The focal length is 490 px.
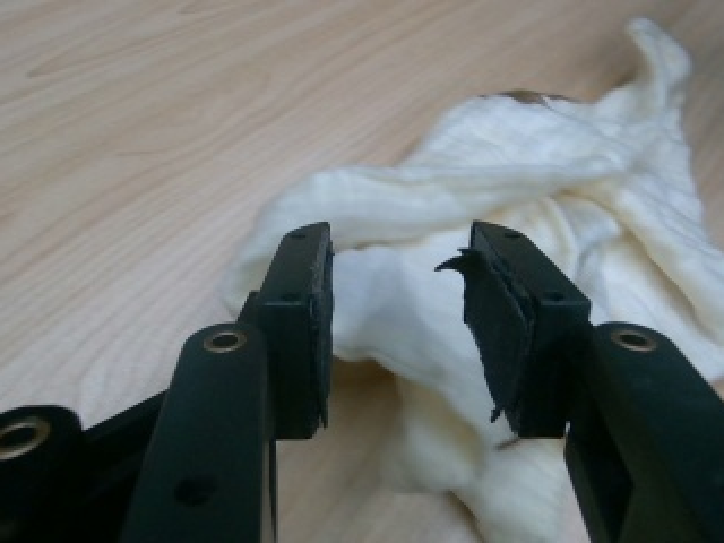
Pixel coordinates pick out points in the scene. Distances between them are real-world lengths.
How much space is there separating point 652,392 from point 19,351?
0.575ft

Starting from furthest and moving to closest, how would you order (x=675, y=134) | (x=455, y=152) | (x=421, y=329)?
1. (x=675, y=134)
2. (x=455, y=152)
3. (x=421, y=329)

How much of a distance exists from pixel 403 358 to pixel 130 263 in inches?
4.30

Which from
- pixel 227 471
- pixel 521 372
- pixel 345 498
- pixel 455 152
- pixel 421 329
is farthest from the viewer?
pixel 455 152

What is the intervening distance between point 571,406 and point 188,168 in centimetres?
17.0

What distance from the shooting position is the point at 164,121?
0.209 meters

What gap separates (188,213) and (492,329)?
0.446 ft

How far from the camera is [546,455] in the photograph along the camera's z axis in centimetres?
13.6

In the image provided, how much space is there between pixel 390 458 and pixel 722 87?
0.266 meters

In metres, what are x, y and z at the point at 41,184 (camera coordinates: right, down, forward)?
(-0.122, -0.033, 0.188)

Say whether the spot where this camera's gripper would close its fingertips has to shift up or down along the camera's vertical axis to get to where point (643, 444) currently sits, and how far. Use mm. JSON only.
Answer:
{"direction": "down", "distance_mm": 18}

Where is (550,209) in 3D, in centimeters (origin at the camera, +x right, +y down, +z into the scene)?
(6.1, -2.0, 15.8)

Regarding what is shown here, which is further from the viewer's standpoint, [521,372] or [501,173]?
[501,173]

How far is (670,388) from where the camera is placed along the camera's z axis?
0.062 meters

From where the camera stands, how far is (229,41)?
0.776 feet

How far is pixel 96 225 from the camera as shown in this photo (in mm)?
182

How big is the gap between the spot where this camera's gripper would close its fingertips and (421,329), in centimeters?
1.9

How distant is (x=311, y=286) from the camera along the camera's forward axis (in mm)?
82

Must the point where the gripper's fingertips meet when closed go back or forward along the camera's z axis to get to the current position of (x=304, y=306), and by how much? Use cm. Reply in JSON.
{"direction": "back", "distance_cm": 3.4}

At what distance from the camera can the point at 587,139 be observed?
6.91 inches

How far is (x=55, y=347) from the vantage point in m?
0.159

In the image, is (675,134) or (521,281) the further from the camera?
(675,134)

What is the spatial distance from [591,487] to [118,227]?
17.3 cm

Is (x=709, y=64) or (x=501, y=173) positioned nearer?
(x=501, y=173)

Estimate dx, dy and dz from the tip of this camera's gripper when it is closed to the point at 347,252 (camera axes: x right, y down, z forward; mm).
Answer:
(-15, -7, 24)

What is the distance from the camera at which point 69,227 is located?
180mm

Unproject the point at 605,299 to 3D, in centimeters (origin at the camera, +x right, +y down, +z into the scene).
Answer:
(8.6, 1.0, 17.2)
